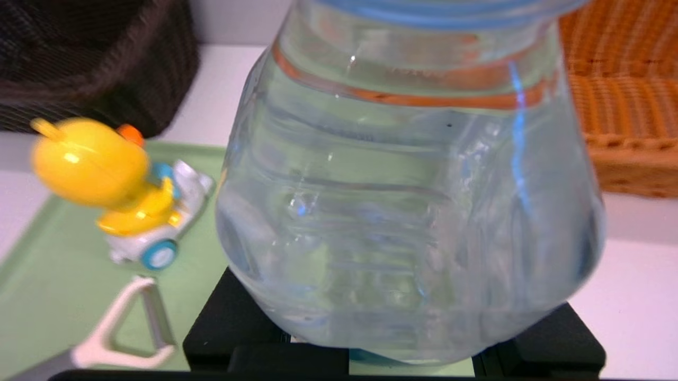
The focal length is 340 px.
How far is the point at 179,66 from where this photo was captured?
35.5cm

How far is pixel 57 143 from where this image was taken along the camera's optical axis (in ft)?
0.623

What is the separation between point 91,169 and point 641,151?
12.31 inches

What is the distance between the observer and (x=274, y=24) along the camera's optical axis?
1.276 ft

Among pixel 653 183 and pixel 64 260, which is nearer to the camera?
pixel 653 183

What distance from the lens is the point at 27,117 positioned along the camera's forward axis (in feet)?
1.035

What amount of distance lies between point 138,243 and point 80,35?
1.079 ft

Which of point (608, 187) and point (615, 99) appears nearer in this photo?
point (608, 187)

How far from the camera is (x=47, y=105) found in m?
0.265

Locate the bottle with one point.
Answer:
(413,201)

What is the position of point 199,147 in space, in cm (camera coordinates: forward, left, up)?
(32.8, 13.5, 4.3)

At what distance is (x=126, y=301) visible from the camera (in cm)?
25.3

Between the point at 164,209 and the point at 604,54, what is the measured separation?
0.400 m

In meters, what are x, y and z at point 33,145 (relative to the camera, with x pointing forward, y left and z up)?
(0.366, 0.332, 0.051)

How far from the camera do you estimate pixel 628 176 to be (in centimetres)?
24.0

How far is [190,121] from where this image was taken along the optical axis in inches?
14.25

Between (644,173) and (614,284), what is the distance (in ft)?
0.257

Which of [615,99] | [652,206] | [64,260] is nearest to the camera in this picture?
[652,206]
